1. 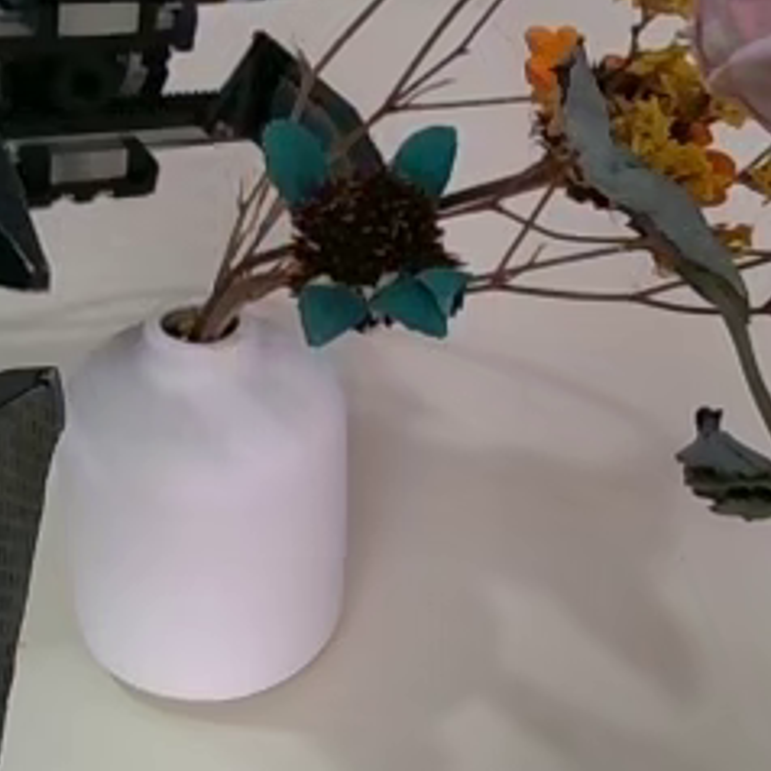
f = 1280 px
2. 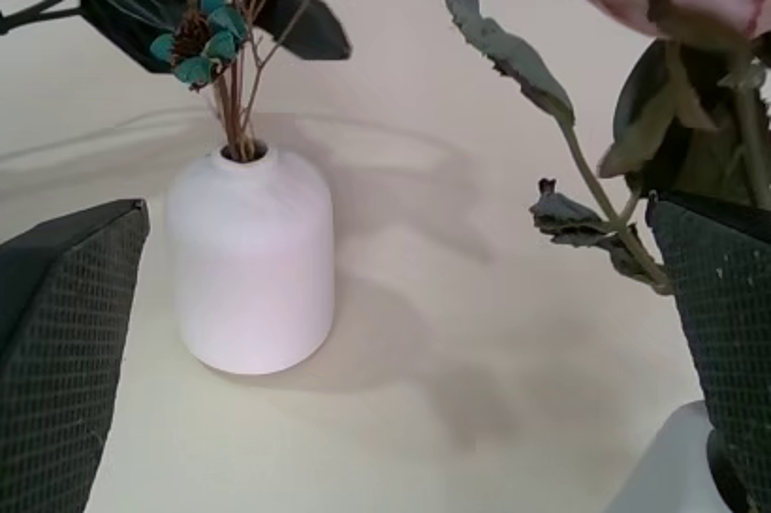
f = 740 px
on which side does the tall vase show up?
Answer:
left
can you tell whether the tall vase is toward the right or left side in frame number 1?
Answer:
left
